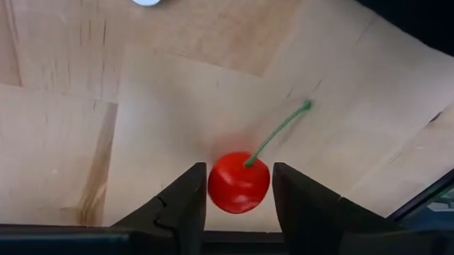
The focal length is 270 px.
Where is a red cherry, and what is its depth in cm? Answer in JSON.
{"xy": [239, 182], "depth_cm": 9.9}
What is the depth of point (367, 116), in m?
0.113
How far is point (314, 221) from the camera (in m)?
0.071
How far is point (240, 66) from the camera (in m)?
0.086
